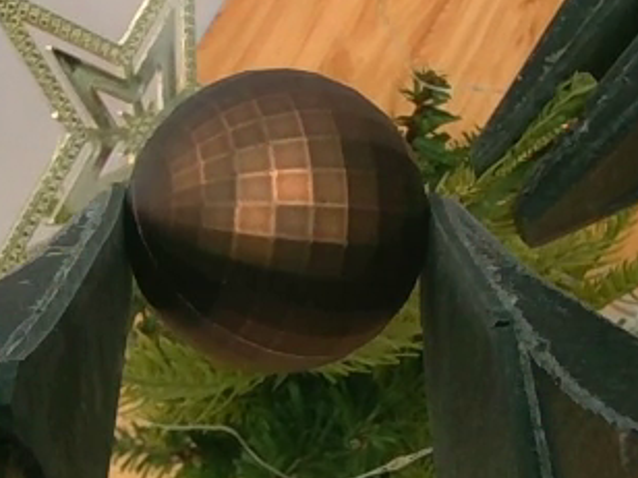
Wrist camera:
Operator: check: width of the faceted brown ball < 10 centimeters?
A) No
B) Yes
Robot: B) Yes
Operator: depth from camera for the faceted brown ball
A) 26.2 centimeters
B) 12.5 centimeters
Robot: B) 12.5 centimeters
